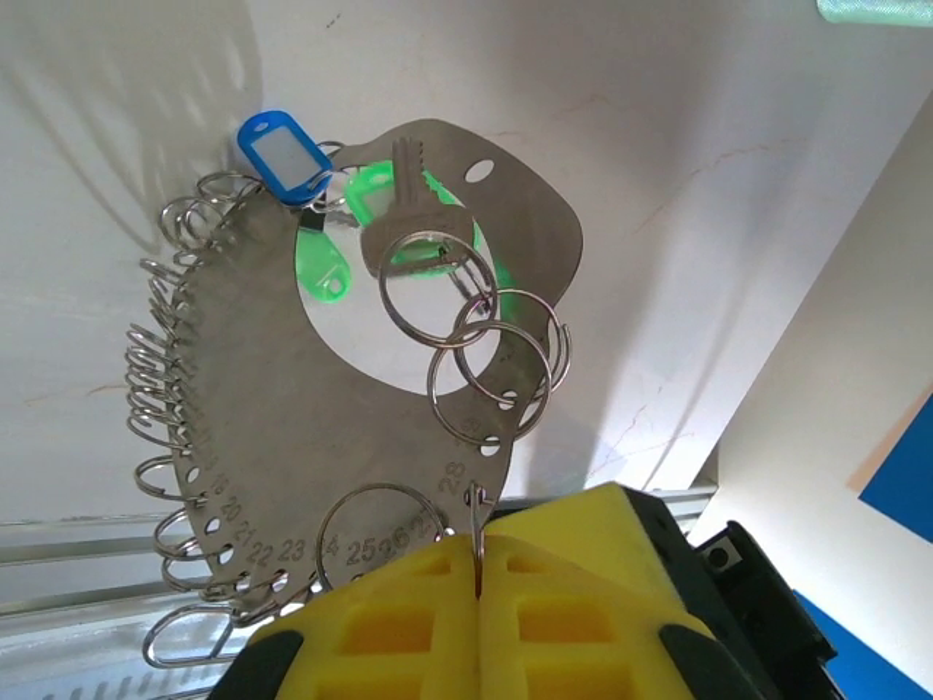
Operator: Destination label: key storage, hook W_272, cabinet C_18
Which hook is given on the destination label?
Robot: Hook W_272
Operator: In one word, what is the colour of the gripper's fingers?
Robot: Yellow
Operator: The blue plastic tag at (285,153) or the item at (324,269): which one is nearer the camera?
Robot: the blue plastic tag
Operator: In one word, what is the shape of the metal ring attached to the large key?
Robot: Round
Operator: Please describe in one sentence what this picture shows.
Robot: A yellow gripper is positioned at a numbered metal plate fitted with many metal rings, with a key and blue and green tags lying on it against a pale surface.
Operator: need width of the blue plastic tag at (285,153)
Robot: 0.9 inches
